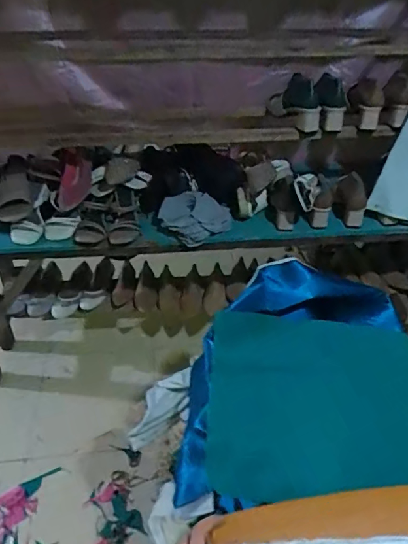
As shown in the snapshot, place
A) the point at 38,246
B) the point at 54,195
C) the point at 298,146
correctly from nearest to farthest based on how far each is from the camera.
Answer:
the point at 38,246
the point at 54,195
the point at 298,146

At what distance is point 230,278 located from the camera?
1683 millimetres

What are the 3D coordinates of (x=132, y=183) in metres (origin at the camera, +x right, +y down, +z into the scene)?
(-0.209, -0.259, 1.257)

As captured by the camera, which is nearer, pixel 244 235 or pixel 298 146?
pixel 244 235

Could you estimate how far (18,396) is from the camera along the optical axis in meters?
1.497

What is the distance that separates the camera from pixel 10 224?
1.150 metres

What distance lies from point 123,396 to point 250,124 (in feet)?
3.215

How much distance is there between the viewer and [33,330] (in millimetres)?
1706

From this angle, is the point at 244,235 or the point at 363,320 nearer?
the point at 363,320

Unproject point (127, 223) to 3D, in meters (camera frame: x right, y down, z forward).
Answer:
(-0.212, -0.135, 1.196)

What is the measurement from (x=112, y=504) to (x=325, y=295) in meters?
0.887

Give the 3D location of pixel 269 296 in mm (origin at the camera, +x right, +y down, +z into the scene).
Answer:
(131, 49, 860)

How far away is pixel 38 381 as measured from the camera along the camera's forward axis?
1.560 metres

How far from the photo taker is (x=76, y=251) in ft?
3.763

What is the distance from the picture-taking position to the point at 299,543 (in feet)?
1.727

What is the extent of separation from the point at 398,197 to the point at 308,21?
0.552 metres

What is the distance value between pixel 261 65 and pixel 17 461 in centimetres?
138.8

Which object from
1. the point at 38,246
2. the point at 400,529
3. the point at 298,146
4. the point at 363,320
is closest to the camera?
the point at 400,529

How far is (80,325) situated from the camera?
1749mm

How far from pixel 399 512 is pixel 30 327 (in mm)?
1484

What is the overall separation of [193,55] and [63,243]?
1.963 ft

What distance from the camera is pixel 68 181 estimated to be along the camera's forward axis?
121.0 cm

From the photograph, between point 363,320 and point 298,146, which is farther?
point 298,146
